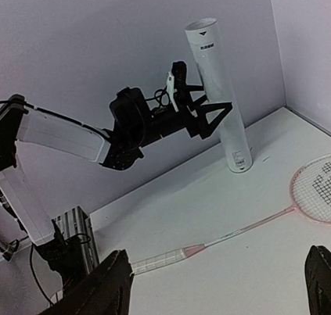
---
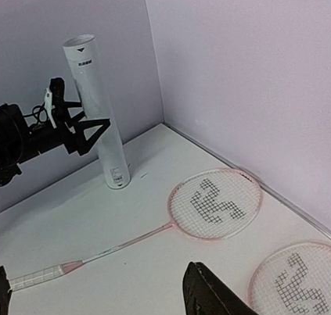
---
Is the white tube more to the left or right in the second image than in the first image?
left

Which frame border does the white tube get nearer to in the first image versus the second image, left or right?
right

